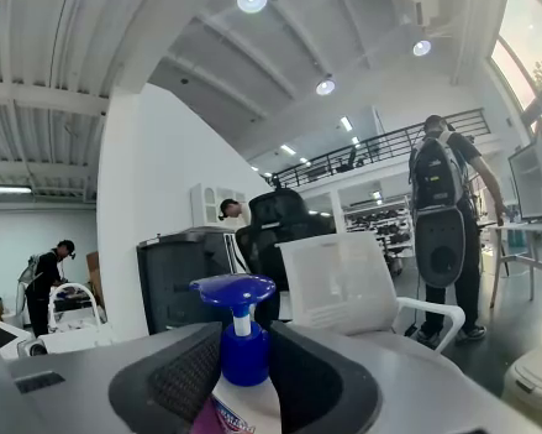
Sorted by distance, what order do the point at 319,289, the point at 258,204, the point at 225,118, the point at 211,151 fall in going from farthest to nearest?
the point at 225,118 → the point at 211,151 → the point at 258,204 → the point at 319,289

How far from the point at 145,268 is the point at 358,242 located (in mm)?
1313

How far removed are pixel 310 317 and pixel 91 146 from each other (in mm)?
3092

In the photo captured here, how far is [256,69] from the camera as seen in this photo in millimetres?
4690

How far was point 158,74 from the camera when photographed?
3640 mm

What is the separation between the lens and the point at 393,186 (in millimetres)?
5186

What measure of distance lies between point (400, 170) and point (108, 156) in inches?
234.75

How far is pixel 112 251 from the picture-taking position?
0.955 meters

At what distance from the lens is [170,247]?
1.005 metres

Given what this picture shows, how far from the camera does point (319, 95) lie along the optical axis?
5611 mm

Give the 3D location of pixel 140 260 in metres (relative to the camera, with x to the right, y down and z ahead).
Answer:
(-0.893, 0.290, 1.073)

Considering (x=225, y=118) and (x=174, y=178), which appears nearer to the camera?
(x=174, y=178)

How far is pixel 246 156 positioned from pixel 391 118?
16.465 ft

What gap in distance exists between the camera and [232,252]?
1274mm

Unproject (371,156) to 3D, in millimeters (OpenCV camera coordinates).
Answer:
(2937, -1776, 5176)

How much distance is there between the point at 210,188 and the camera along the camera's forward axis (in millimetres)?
2615

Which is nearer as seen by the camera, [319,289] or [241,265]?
[319,289]
